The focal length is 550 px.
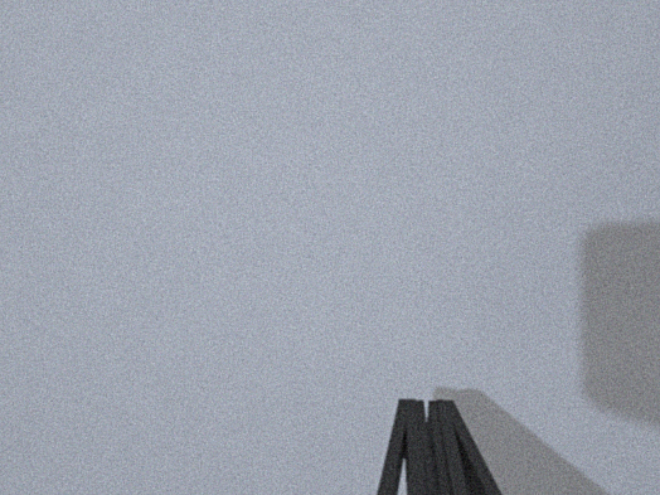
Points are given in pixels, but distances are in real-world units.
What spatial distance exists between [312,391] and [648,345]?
8.1 cm

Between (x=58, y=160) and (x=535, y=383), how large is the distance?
0.467 ft

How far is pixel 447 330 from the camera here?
0.133 meters

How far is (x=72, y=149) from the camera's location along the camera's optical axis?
0.159m

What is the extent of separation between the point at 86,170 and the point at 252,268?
0.186 feet

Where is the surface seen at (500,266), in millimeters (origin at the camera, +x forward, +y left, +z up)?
(127, -40, -4)

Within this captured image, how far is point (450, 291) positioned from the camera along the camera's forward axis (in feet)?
0.431

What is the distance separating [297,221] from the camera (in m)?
0.141

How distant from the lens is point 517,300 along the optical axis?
5.00 inches

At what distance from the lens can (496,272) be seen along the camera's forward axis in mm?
128

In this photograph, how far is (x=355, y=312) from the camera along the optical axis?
0.456 ft

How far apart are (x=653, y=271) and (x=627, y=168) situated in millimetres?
24

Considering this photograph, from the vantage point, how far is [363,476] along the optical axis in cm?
14.3

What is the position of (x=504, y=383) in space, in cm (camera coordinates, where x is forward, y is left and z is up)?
(13.0, -4.2, -3.3)

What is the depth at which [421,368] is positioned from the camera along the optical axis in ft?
0.444

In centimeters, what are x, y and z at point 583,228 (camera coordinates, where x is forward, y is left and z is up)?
(12.1, -5.7, 0.4)

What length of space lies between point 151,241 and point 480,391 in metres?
0.096
